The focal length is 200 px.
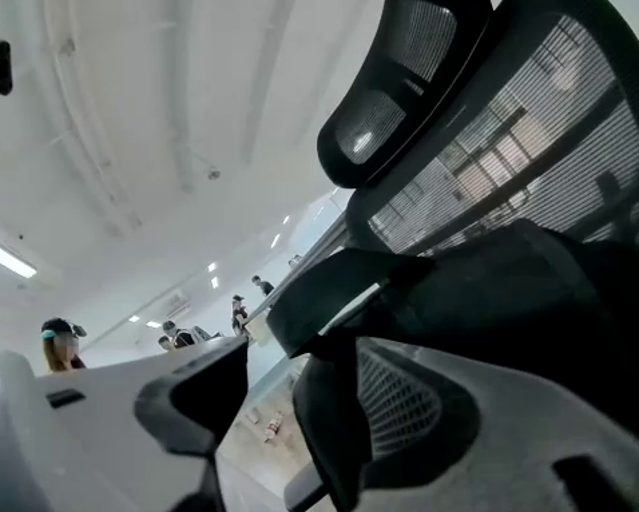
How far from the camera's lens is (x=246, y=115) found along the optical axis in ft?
9.013

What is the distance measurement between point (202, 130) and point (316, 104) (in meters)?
2.341

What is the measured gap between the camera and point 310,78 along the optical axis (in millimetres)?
2872

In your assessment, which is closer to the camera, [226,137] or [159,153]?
[159,153]

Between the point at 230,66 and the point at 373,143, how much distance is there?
3.089 m

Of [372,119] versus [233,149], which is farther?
[233,149]

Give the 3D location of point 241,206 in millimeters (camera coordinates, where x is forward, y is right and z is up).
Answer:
(4336, -1794, 1138)

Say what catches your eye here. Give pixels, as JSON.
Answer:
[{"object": "backrest", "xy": [590, 104]}]

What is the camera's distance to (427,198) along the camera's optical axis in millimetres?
301

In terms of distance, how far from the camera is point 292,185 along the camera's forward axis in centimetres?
498.0

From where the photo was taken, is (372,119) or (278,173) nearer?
(372,119)

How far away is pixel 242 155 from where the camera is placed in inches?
131.35

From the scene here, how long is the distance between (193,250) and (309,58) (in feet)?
15.271

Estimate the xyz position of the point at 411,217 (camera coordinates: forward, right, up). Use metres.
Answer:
(0.341, 0.162, 0.066)

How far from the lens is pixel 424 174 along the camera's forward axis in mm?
285

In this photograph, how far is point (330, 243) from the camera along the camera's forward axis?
77.6 centimetres

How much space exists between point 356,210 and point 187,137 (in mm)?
3122

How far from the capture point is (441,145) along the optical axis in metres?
0.242
